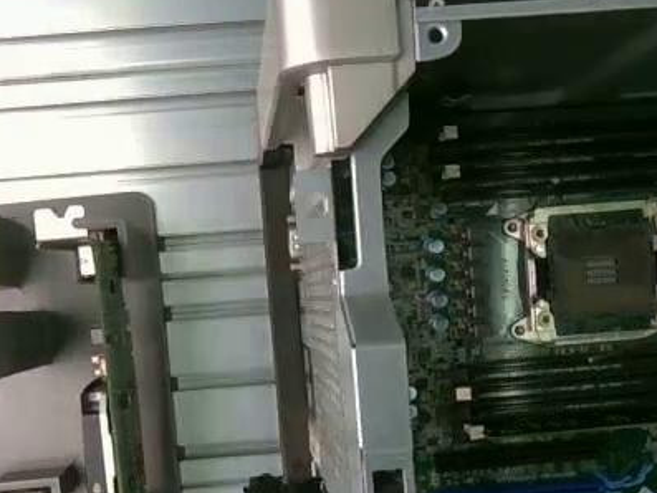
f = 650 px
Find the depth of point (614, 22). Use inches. 9.6 in.
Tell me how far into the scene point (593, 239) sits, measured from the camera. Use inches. 14.8 in.
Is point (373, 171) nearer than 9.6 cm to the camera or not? No.
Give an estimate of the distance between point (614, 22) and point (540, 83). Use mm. 103 mm.
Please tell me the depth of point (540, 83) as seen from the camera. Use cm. 34.5 cm.
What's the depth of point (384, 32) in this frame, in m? 0.212 m.
